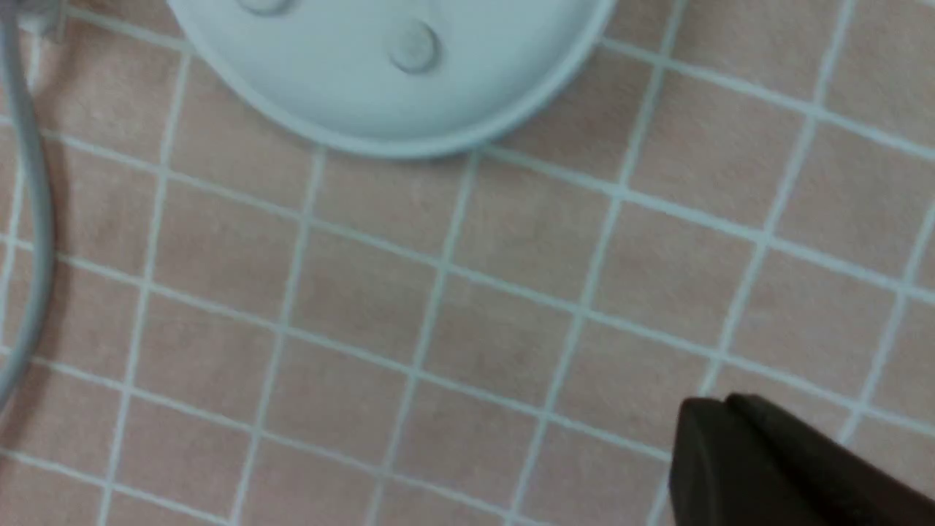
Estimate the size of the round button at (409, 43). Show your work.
Actual size ≈ 1.3 cm
Edge pixels: (396, 30), (433, 67)
Apparent size = √((433 − 396)² + (67 − 30)²) = 52 px
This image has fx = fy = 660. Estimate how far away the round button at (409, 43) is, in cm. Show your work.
Distance = focal length × actual size ÷ apparent size = 660 × 1.3 ÷ 52 = 16.5 cm
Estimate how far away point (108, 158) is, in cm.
22.0
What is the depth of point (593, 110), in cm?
21.1
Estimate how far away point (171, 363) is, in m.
0.235
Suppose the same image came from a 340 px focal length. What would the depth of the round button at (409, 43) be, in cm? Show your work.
Distance = focal length × actual size ÷ apparent size = 340 × 1.3 ÷ 52 = 8.5 cm
